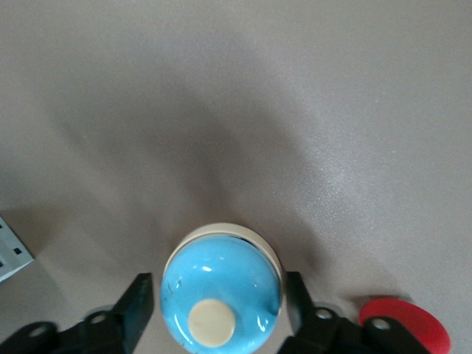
If the red push button at pixel 419,322 and the bell swapped places, which way would the red push button at pixel 419,322 have to move across the image, right or left?
Left.
Going straight to the red push button at pixel 419,322 from the bell, does the wrist move toward the image's left or right side?
Right.
